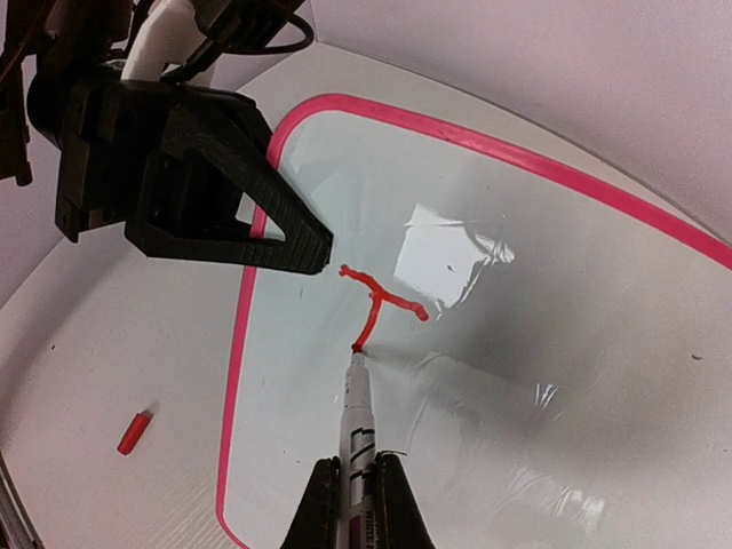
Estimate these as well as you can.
Kindly provide the distance between pixel (399, 243) and the cap at (134, 431). Answer: 29.5 cm.
the depth at pixel (181, 418)? Answer: 29.5 cm.
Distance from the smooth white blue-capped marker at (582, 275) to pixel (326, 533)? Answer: I can't see the smooth white blue-capped marker here.
Give a pixel on the whiteboard, and its distance along the optical axis in centimeters. Answer: (550, 344), 11.6 cm
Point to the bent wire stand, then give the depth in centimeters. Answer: I can't spot any bent wire stand.
